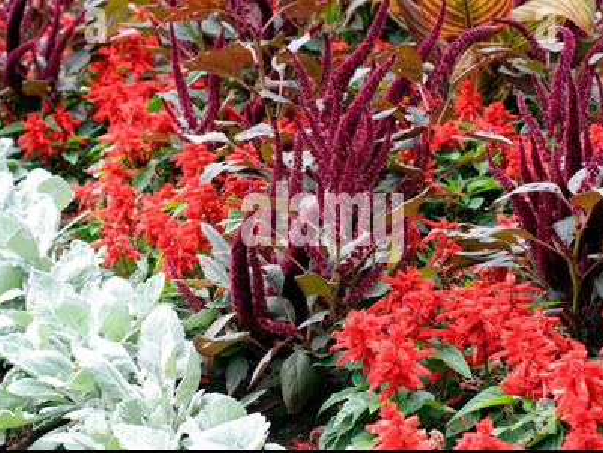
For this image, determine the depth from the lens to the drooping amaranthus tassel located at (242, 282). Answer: 119.8 cm.
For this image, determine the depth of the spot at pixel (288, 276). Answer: 126.6 cm.
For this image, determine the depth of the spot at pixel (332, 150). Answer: 121.0 cm.
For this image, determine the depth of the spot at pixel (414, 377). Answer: 103.2 cm.
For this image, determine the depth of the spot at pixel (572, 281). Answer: 123.6 cm.
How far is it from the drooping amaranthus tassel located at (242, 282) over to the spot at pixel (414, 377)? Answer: 25.9 cm.
